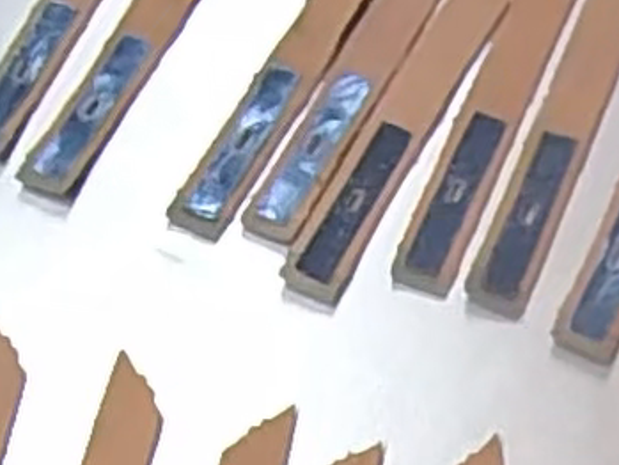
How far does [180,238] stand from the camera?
328 millimetres

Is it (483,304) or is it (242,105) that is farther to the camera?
(242,105)

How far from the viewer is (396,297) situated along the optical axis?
0.32 metres

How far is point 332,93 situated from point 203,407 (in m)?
0.10

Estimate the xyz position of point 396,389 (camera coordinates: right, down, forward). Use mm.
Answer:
(22, 40, 305)

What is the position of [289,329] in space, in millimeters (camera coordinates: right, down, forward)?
(-5, 25, 313)

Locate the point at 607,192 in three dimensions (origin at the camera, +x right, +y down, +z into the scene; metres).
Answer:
(0.081, -0.011, 0.329)

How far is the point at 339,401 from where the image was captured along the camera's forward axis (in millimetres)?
303

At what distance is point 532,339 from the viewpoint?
0.31 m

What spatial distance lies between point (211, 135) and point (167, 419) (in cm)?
8.6

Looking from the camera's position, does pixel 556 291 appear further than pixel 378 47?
No

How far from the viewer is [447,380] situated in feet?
1.00

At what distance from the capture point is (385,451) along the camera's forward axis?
0.30m

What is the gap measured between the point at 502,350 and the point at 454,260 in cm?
2.8

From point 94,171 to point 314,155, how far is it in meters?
0.06

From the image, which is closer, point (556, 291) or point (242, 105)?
point (556, 291)

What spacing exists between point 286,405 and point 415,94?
3.97 inches

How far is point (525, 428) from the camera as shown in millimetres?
298

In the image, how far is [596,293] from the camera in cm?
31.2

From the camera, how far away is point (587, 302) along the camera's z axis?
311mm

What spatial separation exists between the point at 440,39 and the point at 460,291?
0.272 ft
